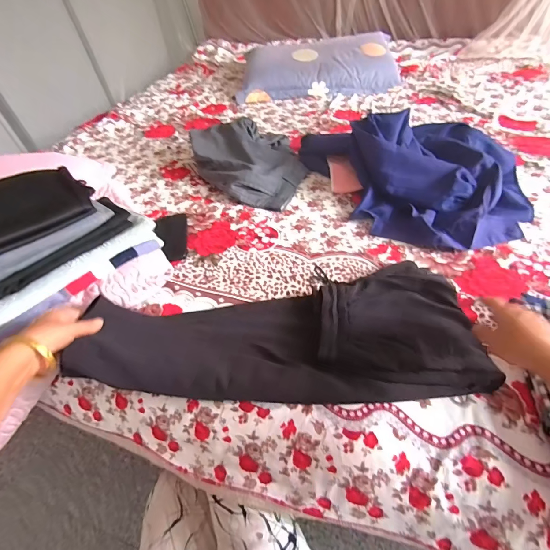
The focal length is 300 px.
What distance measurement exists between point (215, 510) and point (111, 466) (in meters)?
0.575

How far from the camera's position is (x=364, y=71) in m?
1.209

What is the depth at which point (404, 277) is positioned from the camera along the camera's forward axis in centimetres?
55.1

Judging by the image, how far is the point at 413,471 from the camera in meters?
0.369

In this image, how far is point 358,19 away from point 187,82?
0.865m

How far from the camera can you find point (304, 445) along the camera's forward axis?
15.63 inches

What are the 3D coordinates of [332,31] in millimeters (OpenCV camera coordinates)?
(283, -1204, 1471)

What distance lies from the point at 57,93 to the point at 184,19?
2.737 feet

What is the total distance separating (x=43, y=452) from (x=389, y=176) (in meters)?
1.197

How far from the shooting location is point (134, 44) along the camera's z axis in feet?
5.137

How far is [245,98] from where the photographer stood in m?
1.221

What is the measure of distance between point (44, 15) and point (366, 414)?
1.866 m

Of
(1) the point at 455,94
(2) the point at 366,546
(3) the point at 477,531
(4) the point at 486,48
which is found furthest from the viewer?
(4) the point at 486,48

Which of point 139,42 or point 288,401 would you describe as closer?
point 288,401

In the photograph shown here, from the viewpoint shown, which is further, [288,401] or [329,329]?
[329,329]

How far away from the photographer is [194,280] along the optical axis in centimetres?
60.6

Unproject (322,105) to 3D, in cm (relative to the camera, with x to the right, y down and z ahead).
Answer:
(18.7, -66.7, 117.1)

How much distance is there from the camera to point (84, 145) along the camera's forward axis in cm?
105.9

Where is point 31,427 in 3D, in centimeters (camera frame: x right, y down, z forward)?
(-73.5, 46.1, 89.8)

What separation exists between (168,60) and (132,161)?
120.3cm

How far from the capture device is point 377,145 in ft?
2.241

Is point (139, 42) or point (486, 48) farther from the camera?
point (139, 42)

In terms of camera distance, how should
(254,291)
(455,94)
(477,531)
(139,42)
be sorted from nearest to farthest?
(477,531)
(254,291)
(455,94)
(139,42)
